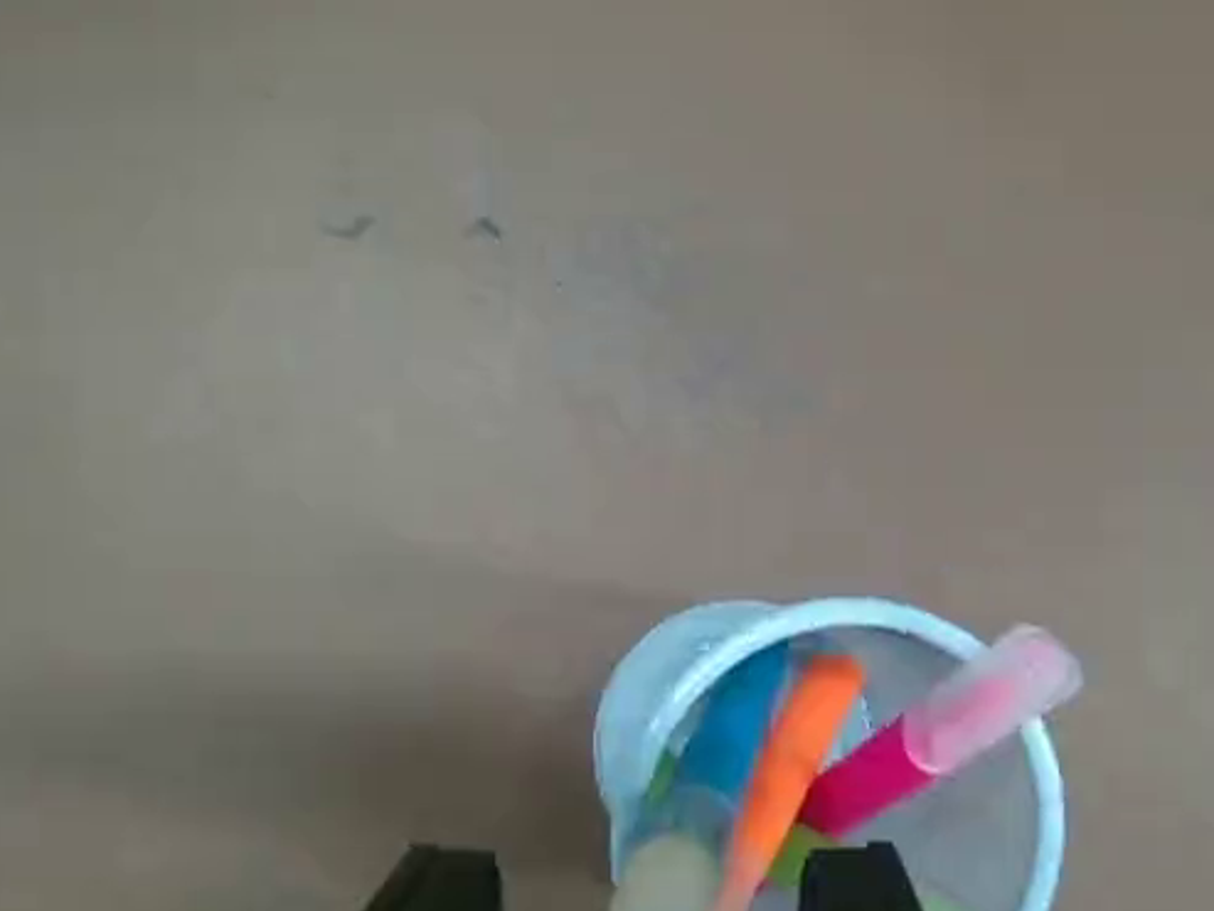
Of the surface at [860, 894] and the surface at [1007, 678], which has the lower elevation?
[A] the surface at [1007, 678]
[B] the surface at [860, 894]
[A] the surface at [1007, 678]
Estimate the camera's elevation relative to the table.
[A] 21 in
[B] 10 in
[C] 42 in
[B] 10 in
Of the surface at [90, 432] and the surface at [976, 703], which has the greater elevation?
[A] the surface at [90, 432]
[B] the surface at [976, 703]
[B] the surface at [976, 703]
